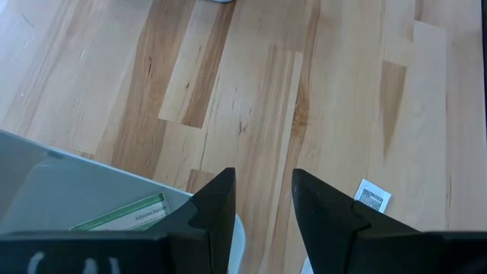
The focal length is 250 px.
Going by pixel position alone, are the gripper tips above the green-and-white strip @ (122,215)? Yes.
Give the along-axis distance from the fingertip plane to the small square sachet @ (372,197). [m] Looks like 0.114 m.
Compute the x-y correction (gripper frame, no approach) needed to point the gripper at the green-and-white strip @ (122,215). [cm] Shift 11.6 cm left and 7.9 cm down.
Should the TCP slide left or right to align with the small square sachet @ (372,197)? My answer: right.
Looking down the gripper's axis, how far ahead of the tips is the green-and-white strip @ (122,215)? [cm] Close to 7.9 cm.
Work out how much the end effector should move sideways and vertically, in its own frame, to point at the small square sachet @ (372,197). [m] The gripper should go 0.117 m right and 0.083 m down.
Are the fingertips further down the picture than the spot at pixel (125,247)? No.
